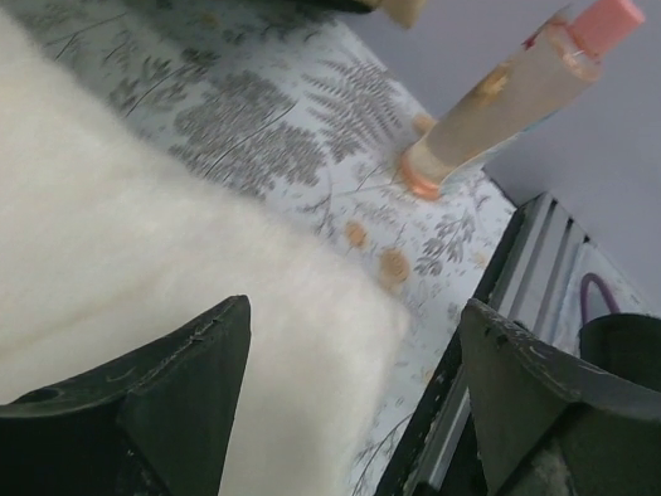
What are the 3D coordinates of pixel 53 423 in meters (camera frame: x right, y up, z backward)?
(-0.031, -0.020, -0.057)

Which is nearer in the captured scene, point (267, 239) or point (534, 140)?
point (267, 239)

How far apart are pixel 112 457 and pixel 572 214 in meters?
0.587

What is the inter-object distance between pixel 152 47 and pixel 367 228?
200 millimetres

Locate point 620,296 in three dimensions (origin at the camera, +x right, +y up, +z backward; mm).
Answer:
(333, -56, -542)

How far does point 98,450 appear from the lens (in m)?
0.066

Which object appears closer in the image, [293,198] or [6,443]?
[6,443]

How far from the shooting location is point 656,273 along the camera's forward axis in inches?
21.51

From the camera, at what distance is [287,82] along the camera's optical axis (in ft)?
1.335

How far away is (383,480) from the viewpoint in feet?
1.005

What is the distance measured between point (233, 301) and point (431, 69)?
47.2cm

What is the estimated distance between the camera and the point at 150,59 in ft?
1.124

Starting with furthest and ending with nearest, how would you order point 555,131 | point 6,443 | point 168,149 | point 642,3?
point 555,131 → point 642,3 → point 168,149 → point 6,443

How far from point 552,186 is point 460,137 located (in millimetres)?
244

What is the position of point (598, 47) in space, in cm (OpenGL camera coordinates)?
(17.5, 13.1, -30.7)

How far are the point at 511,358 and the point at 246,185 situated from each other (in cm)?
26.5

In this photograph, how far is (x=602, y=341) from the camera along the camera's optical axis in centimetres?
27.0

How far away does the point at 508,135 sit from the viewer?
355 millimetres

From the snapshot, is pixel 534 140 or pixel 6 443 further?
pixel 534 140

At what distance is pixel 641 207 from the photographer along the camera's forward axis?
514mm

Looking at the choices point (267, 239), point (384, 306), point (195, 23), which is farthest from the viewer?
point (195, 23)

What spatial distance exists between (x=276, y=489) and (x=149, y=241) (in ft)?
0.318

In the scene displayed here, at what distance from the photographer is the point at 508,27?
0.479 meters
